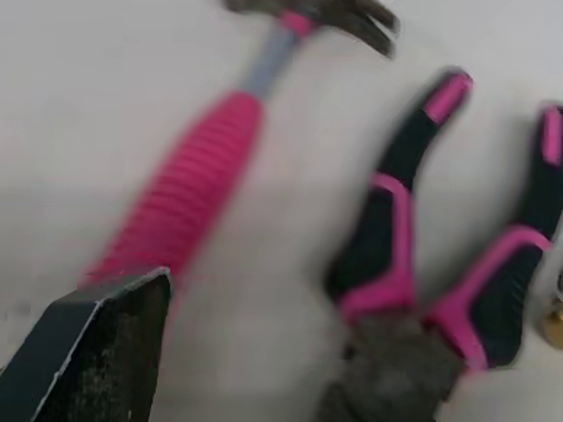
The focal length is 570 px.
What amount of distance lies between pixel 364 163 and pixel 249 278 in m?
0.057

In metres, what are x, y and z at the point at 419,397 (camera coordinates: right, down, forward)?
(0.029, 0.040, 0.118)

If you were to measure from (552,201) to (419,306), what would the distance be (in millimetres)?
49

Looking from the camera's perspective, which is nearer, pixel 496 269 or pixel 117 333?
pixel 117 333

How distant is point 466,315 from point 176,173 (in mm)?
86

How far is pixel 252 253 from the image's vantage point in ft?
0.531

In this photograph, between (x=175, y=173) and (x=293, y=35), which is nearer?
(x=175, y=173)

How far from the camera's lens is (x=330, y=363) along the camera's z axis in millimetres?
139

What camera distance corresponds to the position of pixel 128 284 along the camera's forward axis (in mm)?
85

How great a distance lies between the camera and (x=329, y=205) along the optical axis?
0.572ft

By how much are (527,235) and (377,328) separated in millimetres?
51

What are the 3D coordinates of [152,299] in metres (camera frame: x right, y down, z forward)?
(-0.021, 0.014, 0.093)

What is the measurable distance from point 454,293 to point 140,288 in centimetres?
8.0

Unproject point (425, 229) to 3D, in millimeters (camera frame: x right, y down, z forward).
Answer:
(42, 6, 167)

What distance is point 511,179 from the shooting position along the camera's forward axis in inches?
7.02

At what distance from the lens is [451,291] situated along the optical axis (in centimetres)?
13.8

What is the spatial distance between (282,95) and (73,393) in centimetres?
15.3

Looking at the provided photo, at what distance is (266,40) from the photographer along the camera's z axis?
0.709 ft

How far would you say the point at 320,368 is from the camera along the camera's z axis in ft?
0.454

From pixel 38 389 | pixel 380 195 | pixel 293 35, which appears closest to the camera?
pixel 38 389

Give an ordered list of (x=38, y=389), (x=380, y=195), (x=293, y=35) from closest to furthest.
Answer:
1. (x=38, y=389)
2. (x=380, y=195)
3. (x=293, y=35)

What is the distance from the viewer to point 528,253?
0.145 m

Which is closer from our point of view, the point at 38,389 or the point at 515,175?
the point at 38,389
